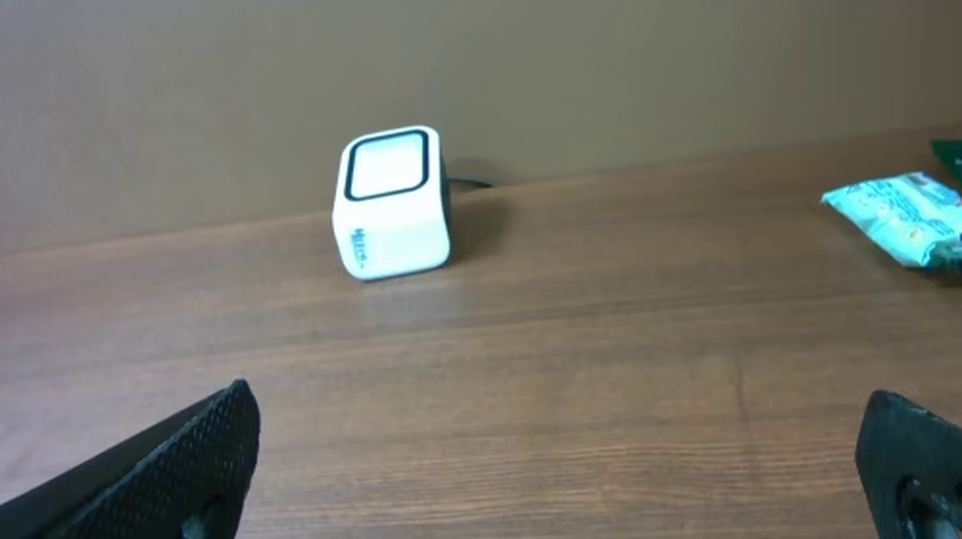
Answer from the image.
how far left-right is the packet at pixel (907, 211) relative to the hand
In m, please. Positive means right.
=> +0.233
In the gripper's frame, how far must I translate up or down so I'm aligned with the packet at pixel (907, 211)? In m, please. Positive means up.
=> -0.115
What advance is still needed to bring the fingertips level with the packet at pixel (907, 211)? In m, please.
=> 0.305
